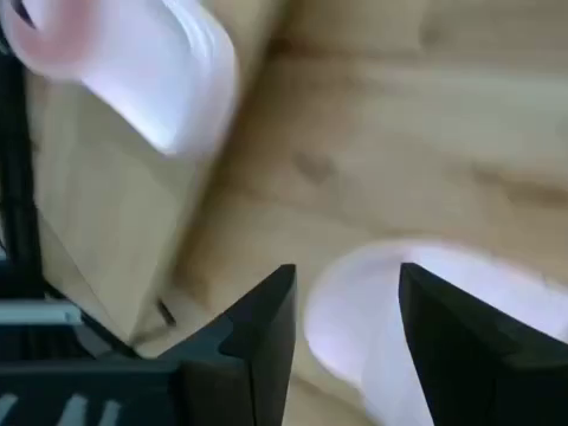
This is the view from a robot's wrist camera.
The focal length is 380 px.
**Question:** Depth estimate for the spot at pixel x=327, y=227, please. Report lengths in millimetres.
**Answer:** 248 mm

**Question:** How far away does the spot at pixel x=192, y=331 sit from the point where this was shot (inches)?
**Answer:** 14.3 in

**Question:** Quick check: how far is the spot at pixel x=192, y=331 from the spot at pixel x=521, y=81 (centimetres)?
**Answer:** 32.5 cm

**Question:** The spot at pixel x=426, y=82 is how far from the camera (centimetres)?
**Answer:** 19.3 cm

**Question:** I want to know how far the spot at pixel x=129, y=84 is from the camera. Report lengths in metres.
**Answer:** 0.227 m

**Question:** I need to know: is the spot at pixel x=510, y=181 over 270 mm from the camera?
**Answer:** no

